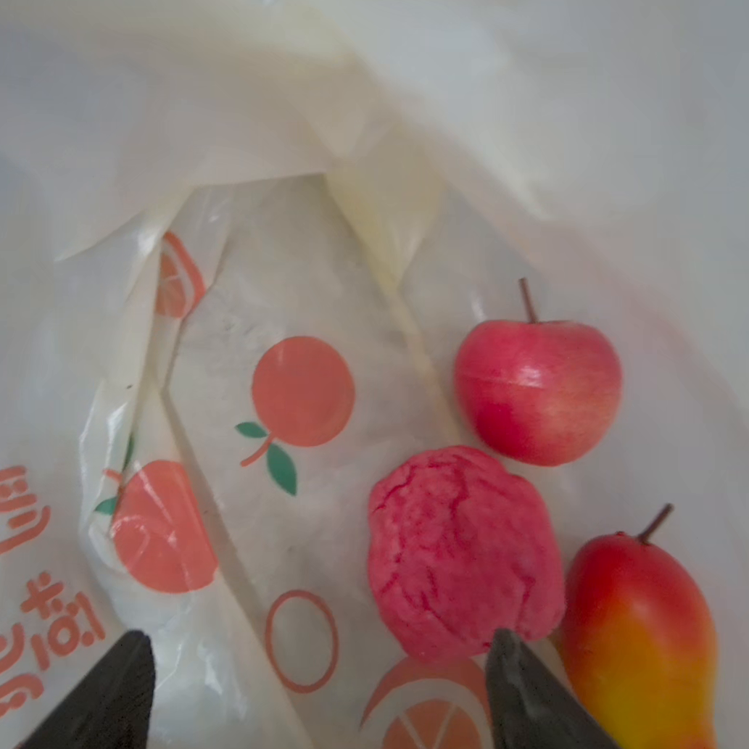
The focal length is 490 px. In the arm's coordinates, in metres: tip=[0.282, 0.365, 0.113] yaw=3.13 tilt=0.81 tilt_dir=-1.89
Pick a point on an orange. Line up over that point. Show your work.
Orange: at (165, 552)
Where the gripper would land: (236, 591)
Offset right in the image ≈ -0.027 m
Offset up in the image ≈ 0.014 m
Image right, in the arm's axes = (cos(yaw), sin(yaw)) = (cos(3.13), sin(3.13)) = (-1.000, 0.012)
Image up, in the arm's axes = (-sin(yaw), cos(yaw)) = (-0.012, -1.000)
Move = offset right × image right + offset up × image up = -0.027 × (-1.000, 0.012) + 0.014 × (-0.012, -1.000) = (0.027, -0.014) m
New position = tip + move = (0.282, 0.365) + (0.027, -0.014) = (0.309, 0.351) m
Length of the move = √(0.027² + (-0.014)²) = 0.030 m
Lined up already (within 0.02 m)? 0.030 ≥ 0.02, so no
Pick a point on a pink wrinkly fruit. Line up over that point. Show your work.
Pink wrinkly fruit: at (465, 563)
Where the gripper would land: (236, 591)
Offset right in the image ≈ 0.060 m
Offset up in the image ≈ 0.013 m
Image right, in the arm's axes = (cos(yaw), sin(yaw)) = (cos(3.13), sin(3.13)) = (-1.000, 0.012)
Image up, in the arm's axes = (-sin(yaw), cos(yaw)) = (-0.012, -1.000)
Move = offset right × image right + offset up × image up = 0.060 × (-1.000, 0.012) + 0.013 × (-0.012, -1.000) = (-0.060, -0.012) m
New position = tip + move = (0.282, 0.365) + (-0.060, -0.012) = (0.222, 0.353) m
Length of the move = √((-0.060)² + (-0.012)²) = 0.061 m
Lined up already (within 0.02 m)? 0.061 ≥ 0.02, so no
